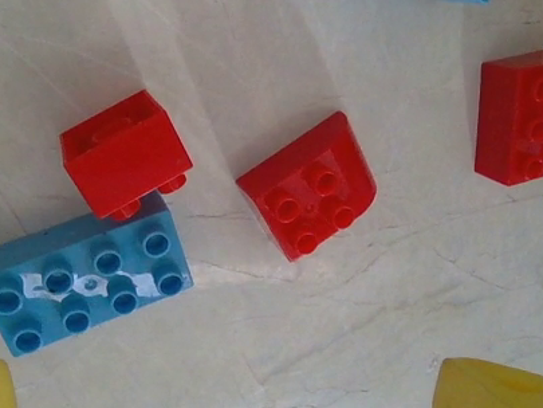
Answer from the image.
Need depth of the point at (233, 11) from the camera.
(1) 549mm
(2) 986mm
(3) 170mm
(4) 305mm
3
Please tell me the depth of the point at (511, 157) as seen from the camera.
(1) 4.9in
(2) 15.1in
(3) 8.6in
3
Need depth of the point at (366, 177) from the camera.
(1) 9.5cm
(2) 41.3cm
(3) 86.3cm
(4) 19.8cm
4
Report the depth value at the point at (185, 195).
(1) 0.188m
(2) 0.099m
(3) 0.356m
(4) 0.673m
1
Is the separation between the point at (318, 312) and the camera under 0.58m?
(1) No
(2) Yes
2
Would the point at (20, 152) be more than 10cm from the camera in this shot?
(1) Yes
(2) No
1
